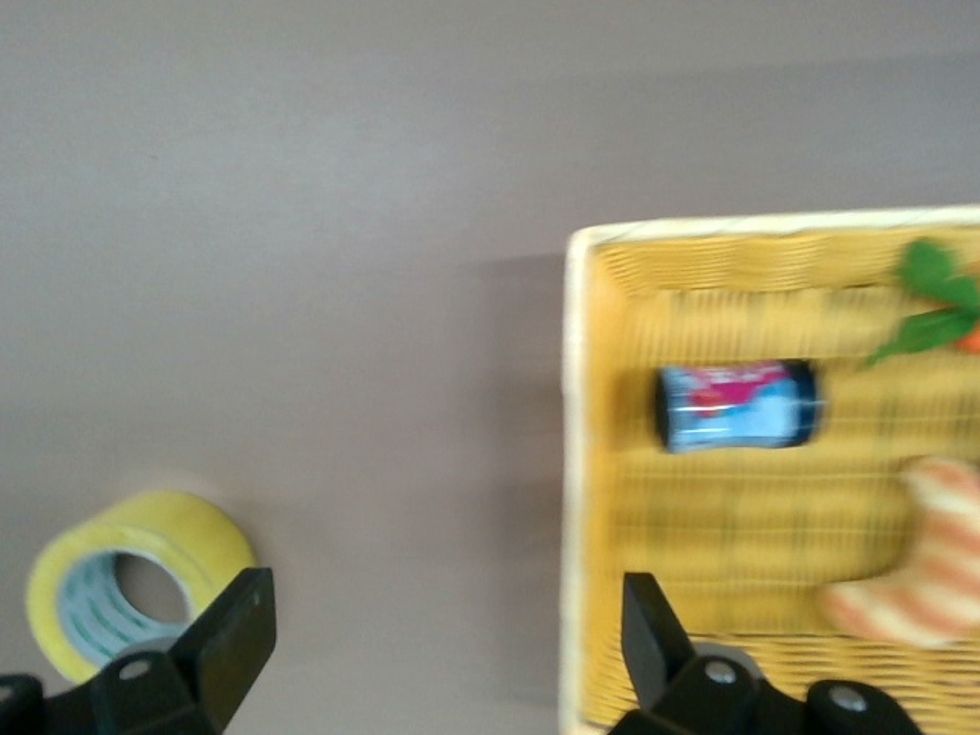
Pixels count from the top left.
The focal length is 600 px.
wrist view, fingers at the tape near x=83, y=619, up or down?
Down.
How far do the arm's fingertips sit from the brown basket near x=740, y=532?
Approx. 10.1 inches.
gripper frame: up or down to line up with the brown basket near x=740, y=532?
Down.
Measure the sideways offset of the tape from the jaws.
Left: 9.3 inches.
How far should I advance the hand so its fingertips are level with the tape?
Approx. 7.2 inches.
